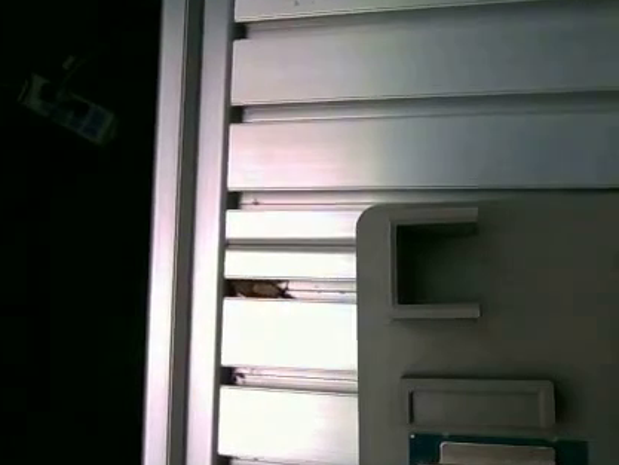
1. Is the grey tray at [551, 299] set back farther from the camera than point [266, 361]?
(A) Yes (B) No
B
2. Is point [251, 251] set back farther from the camera than point [469, 378]?
(A) Yes (B) No
A
3. Depth reading at point [370, 177]?
(A) 113.5 cm (B) 68.8 cm (C) 41.7 cm (D) 25.3 cm
D
4. Any idea how far point [604, 190] is from the grey tray at [551, 299]?
(A) 4.9 cm (B) 0.8 cm (C) 1.5 cm (D) 2.7 cm
A
5. What's the depth to point [321, 248]?
(A) 25.4 cm (B) 17.6 cm (C) 12.1 cm (D) 36.8 cm
A
6. Camera-to-point [309, 202] range?
(A) 26.1 cm (B) 52.8 cm
A
